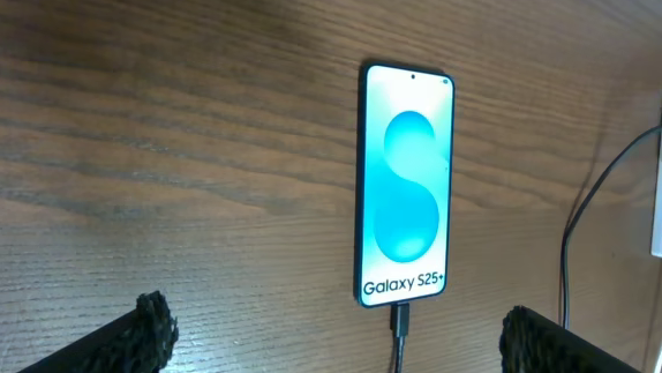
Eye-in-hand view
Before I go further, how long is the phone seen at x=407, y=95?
~15.7 centimeters
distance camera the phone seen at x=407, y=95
~24.7 centimeters
